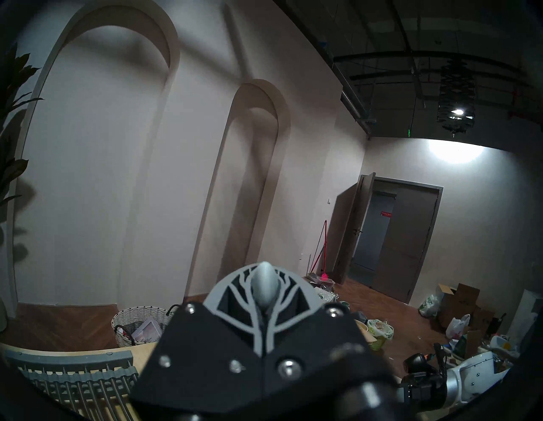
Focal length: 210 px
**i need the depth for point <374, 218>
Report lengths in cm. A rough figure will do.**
Roughly 450 cm.

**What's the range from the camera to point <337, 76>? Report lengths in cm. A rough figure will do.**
Roughly 273 cm.

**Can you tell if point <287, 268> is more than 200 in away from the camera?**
No.

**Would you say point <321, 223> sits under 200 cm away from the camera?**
No.

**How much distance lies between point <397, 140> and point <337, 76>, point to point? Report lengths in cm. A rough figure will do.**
Roughly 213 cm.

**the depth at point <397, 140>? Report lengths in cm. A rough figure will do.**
Roughly 396 cm.

